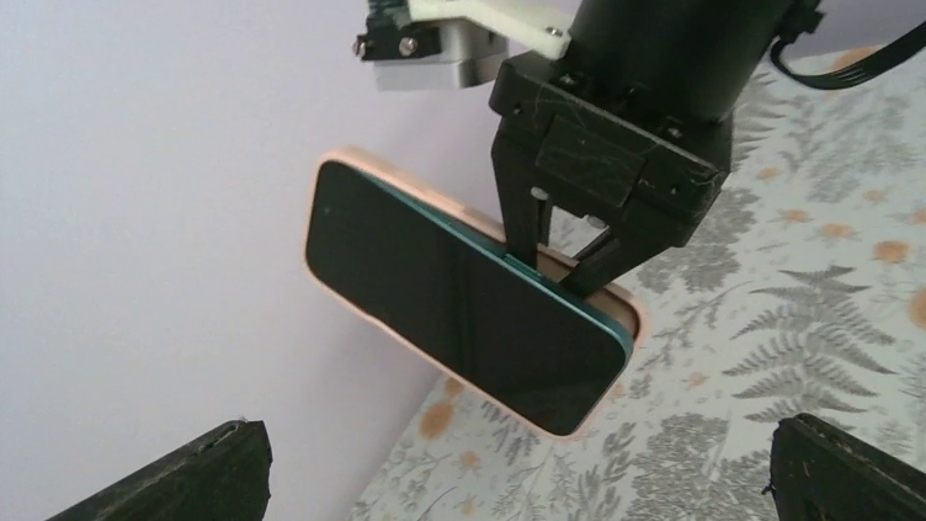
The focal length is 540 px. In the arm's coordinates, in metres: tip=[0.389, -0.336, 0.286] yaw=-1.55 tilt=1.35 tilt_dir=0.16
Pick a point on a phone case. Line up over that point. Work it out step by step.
Phone case: at (612, 299)
Going straight down, the gripper lands: below the picture
Gap right in the picture: about 0.001 m
Gap up in the picture: about 0.096 m
Picture right, in the arm's axes = (cos(yaw), sin(yaw)) = (cos(-1.55), sin(-1.55)) = (0.021, -1.000)
Picture up, in the arm's axes = (-sin(yaw), cos(yaw)) = (1.000, 0.021)
Move = gap right * picture right + gap up * picture up = 0.001 * (0.021, -1.000) + 0.096 * (1.000, 0.021) = (0.096, 0.001) m
Goal = tip + move = (0.389, -0.336) + (0.096, 0.001) = (0.485, -0.335) m
Length of the move = sqrt(0.096^2 + 0.001^2) = 0.096 m
Already lined up (within 0.02 m)? 0.096 >= 0.02, so no
